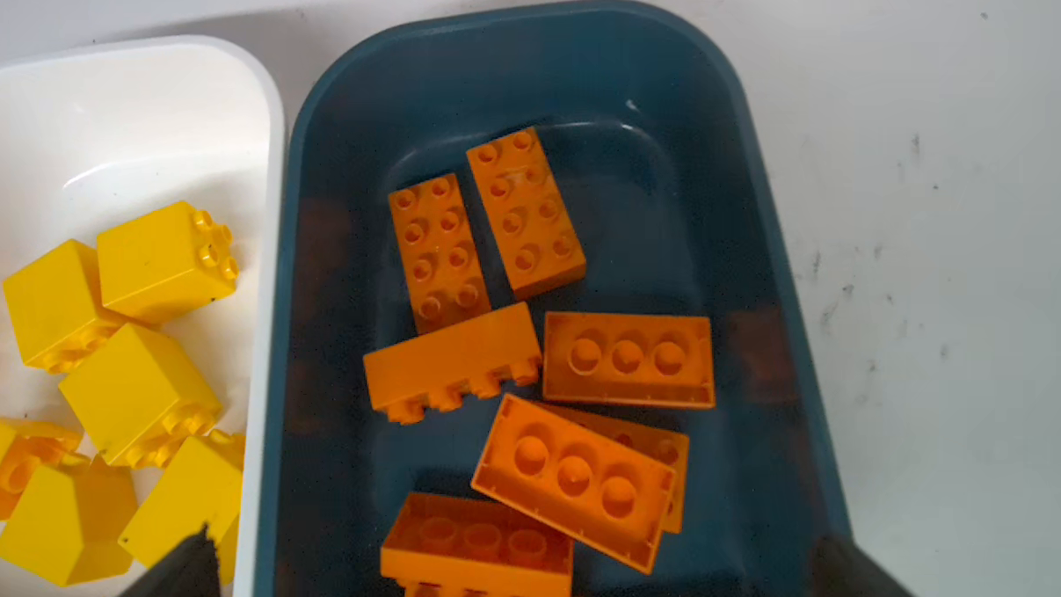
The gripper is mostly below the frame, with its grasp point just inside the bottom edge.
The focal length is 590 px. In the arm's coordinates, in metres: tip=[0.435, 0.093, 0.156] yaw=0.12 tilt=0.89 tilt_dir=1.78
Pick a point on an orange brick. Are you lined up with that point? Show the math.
Orange brick: at (555, 468)
Going straight down, the gripper lands at: (554, 535)
Gap right in the image ≈ 0.001 m
Gap up in the image ≈ 0.020 m
Image right, in the arm's axes = (cos(yaw), sin(yaw)) = (cos(0.12), sin(0.12)) = (0.993, 0.120)
Image up, in the arm's axes = (-sin(yaw), cos(yaw)) = (-0.120, 0.993)
Move = gap right · image right + gap up · image up = 0.001 · (0.993, 0.120) + 0.020 · (-0.120, 0.993) = (-0.001, 0.020) m
Target = tip + move = (0.435, 0.093) + (-0.001, 0.020) = (0.434, 0.113) m
Length of the move = √((-0.001)² + 0.020²) = 0.02002 m
Lined up (within 0.02 m)? 0.02002 ≥ 0.02, so no
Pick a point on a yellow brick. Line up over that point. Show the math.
Yellow brick: at (168, 266)
Going straight down, the gripper lands at: (554, 535)
Gap right in the image ≈ -0.152 m
Gap up in the image ≈ 0.090 m
Image right, in the arm's axes = (cos(yaw), sin(yaw)) = (cos(0.12), sin(0.12)) = (0.993, 0.120)
Image up, in the arm's axes = (-sin(yaw), cos(yaw)) = (-0.120, 0.993)
Move = gap right · image right + gap up · image up = -0.152 · (0.993, 0.120) + 0.090 · (-0.120, 0.993) = (-0.162, 0.071) m
Target = tip + move = (0.435, 0.093) + (-0.162, 0.071) = (0.273, 0.164) m
Length of the move = √((-0.162)² + 0.071²) = 0.177 m
Lined up before moving (within 0.02 m)? 0.177 ≥ 0.02, so no
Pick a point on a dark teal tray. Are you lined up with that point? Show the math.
Dark teal tray: at (625, 87)
Going straight down, the gripper lands at: (554, 535)
Gap right in the image ≈ 0.035 m
Gap up in the image ≈ 0.161 m
Image right, in the arm's axes = (cos(yaw), sin(yaw)) = (cos(0.12), sin(0.12)) = (0.993, 0.120)
Image up, in the arm's axes = (-sin(yaw), cos(yaw)) = (-0.120, 0.993)
Move = gap right · image right + gap up · image up = 0.035 · (0.993, 0.120) + 0.161 · (-0.120, 0.993) = (0.015, 0.164) m
Target = tip + move = (0.435, 0.093) + (0.015, 0.164) = (0.450, 0.257) m
Length of the move = √(0.015² + 0.164²) = 0.165 m
Lined up (within 0.02 m)? 0.165 ≥ 0.02, so no
